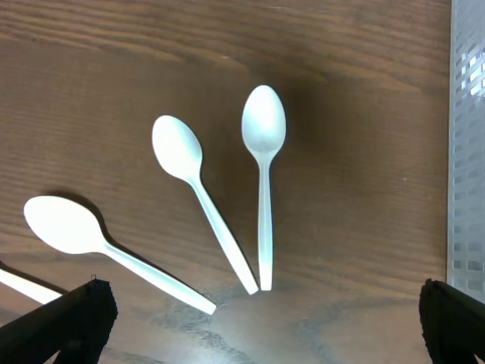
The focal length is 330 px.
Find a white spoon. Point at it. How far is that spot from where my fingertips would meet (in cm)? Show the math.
Where the fingertips would meet: pixel (260, 298), depth ~ 9.5 cm
White spoon: pixel (264, 115), depth ~ 27.9 cm
Ahead = object depth - fingertip depth = 27.9 - 9.5 = 18.4 cm
Right of the fingertips ~ 0.1 cm
Down from the fingertips ~ -9.0 cm
Distance = sqrt(ahead**2 + right**2 + down**2) = sqrt(18.4**2 + 0.1**2 + (-9.0)**2) = 20.5 cm
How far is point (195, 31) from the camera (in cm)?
30.4
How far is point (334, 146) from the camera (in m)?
0.29
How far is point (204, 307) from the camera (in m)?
0.26
